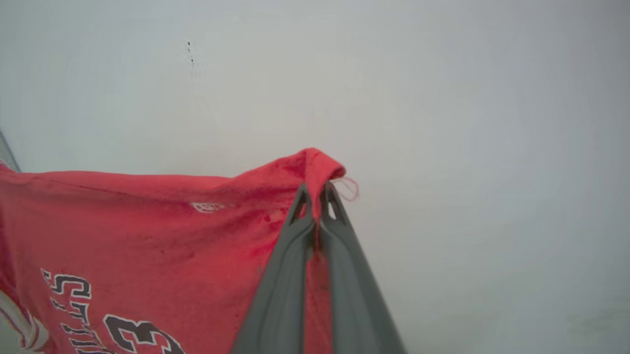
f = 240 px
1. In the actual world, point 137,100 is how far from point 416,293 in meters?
0.647 m.
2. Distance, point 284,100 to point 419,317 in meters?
0.470 m.
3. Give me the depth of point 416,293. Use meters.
0.430 m.
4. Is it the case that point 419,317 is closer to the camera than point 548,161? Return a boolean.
False
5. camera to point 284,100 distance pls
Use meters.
0.387 m.
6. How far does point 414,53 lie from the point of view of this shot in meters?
0.329 m.
